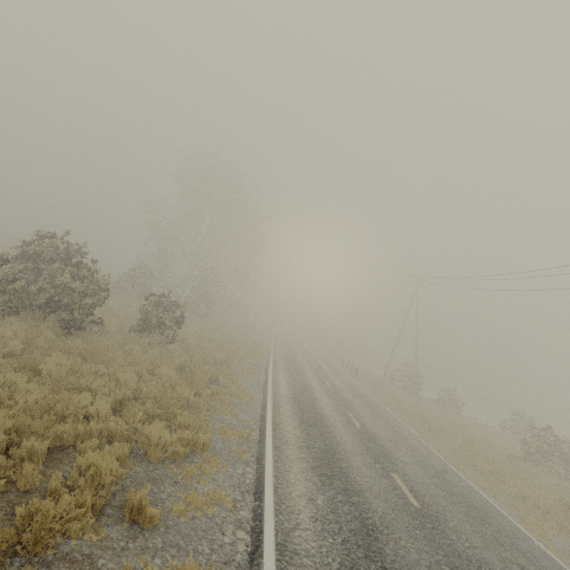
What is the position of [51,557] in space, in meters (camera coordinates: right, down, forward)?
(-2.69, 3.11, 4.38)

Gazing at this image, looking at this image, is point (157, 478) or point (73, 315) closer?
point (157, 478)

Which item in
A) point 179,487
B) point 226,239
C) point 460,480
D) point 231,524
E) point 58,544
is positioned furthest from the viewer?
point 226,239

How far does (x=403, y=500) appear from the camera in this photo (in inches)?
372

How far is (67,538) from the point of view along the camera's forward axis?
15.6 feet

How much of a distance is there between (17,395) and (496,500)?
14495mm

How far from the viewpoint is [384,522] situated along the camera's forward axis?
7.97 metres

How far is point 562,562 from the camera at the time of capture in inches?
401

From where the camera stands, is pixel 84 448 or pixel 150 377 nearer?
pixel 84 448

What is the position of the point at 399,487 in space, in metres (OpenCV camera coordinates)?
(2.85, 5.13, 10.20)

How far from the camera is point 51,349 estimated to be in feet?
35.5

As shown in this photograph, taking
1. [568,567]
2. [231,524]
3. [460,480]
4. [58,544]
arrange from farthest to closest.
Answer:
1. [460,480]
2. [568,567]
3. [231,524]
4. [58,544]

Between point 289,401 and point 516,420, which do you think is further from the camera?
point 516,420

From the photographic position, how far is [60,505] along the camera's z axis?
4.65 metres

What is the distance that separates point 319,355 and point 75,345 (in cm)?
3342

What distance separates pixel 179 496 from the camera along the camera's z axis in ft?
21.4

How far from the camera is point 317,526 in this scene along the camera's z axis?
6.90 metres

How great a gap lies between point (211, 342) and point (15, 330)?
37.9 feet

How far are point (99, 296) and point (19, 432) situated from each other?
8860mm

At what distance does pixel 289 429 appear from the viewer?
38.9ft
